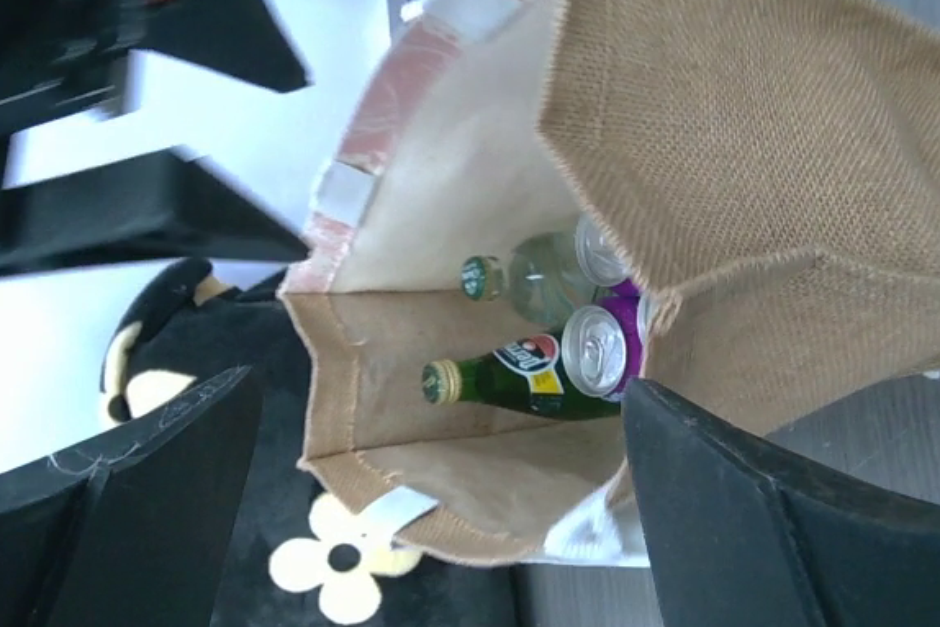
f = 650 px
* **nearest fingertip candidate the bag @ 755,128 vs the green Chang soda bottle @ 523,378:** bag
